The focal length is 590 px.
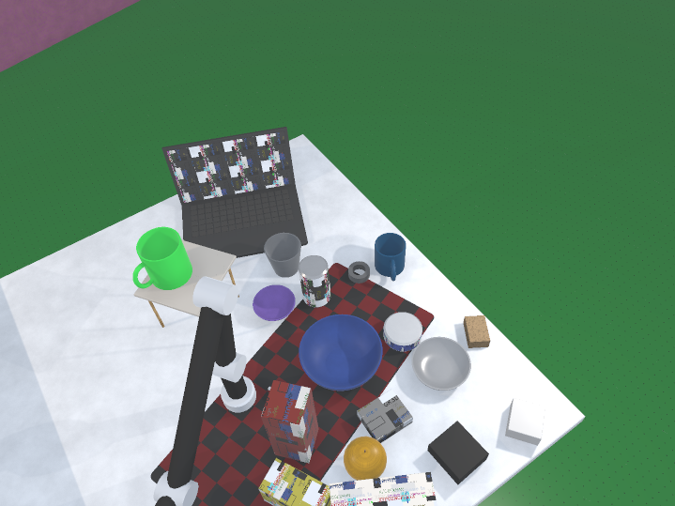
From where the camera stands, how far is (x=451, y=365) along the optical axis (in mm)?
1275

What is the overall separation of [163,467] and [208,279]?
43.0cm

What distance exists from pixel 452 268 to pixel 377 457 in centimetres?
140.0

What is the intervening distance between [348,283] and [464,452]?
47.5 centimetres

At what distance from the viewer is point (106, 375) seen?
1302 millimetres

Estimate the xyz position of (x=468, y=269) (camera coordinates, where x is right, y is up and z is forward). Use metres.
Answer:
(0.531, -0.068, 2.394)

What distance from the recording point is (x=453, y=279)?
7.772ft

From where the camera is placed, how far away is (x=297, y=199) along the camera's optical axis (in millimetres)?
1584

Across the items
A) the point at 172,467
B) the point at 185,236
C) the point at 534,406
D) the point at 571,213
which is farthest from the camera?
the point at 571,213

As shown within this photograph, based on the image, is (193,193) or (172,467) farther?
(193,193)

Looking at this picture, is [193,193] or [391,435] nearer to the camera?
[391,435]

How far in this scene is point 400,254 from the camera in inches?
54.02

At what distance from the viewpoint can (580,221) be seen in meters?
2.522

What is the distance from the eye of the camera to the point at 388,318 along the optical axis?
131.8 cm

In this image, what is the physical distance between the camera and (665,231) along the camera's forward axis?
8.096ft

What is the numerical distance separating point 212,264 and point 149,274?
13.5 cm

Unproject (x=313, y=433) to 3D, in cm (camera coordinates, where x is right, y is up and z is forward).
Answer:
(-4.7, -34.9, 115.0)

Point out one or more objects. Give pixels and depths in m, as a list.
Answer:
- box (385, 501): 0.920 m
- can (314, 281): 1.297 m
- bowl (441, 363): 1.279 m
